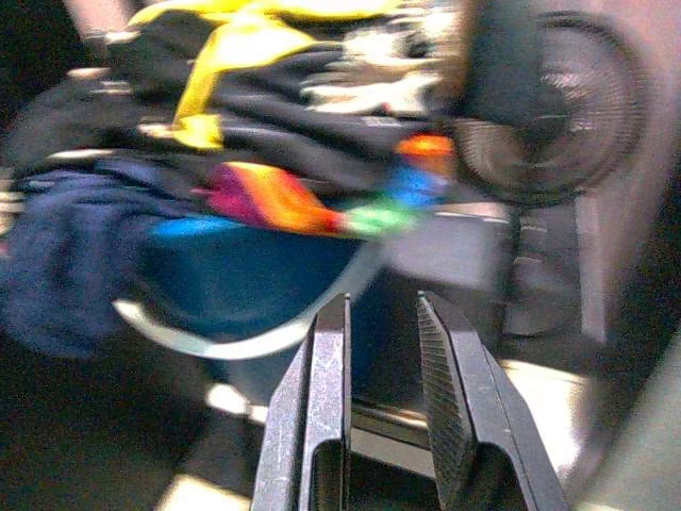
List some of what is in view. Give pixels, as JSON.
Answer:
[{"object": "tub", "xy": [267, 286]}]

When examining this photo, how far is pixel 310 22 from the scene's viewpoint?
361 mm

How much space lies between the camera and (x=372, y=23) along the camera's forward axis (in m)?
0.35

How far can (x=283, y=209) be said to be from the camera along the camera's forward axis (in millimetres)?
263

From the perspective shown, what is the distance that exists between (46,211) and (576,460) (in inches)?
32.41

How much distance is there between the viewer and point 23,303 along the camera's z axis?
0.27m

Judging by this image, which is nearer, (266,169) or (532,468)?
(532,468)

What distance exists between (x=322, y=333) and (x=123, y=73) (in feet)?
1.25

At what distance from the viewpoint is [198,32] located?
38.1 centimetres

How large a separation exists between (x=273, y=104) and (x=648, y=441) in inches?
22.49

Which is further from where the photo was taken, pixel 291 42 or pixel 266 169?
pixel 291 42

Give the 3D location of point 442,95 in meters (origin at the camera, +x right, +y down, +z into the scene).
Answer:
(0.075, -0.111, 0.309)

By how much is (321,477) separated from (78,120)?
37.7 centimetres

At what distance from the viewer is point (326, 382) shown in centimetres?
7.6

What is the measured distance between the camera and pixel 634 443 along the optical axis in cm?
53.2

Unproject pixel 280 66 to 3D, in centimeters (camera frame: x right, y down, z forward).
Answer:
(-4.3, -13.9, 32.7)

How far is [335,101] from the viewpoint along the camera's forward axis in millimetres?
309

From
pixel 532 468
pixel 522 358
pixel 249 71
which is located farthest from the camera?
pixel 522 358
